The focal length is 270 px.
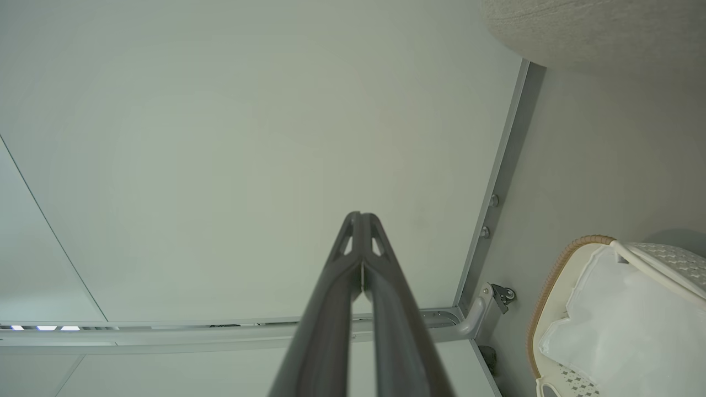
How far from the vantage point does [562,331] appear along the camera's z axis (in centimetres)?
44.0

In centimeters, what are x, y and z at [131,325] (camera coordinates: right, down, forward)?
(-70.4, 40.6, 83.0)

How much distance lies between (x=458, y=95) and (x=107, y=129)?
30.25 inches

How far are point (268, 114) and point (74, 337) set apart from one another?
88.8 centimetres

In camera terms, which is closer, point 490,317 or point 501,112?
point 501,112

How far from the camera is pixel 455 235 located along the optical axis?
0.782m

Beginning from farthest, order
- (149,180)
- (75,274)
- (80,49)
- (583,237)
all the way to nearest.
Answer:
(75,274), (149,180), (80,49), (583,237)

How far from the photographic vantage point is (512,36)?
0.272 m

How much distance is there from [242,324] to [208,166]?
54.2cm

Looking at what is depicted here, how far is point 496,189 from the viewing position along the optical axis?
2.618 ft

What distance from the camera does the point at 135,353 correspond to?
29.21 inches

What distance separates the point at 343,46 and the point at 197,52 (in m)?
0.286

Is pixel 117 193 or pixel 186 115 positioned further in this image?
pixel 117 193

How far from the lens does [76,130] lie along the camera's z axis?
21.70 inches

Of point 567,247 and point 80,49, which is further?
point 80,49

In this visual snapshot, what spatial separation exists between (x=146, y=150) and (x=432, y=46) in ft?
2.152

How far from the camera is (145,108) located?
548 millimetres

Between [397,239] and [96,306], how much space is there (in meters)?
0.924

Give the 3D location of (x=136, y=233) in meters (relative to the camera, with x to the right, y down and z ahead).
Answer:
(-0.557, 0.091, 0.680)

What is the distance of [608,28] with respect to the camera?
173mm

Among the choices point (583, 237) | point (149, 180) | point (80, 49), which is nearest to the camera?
point (583, 237)

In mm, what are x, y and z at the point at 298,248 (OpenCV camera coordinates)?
(-151, 143, 754)

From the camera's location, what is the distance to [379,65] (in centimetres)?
56.0
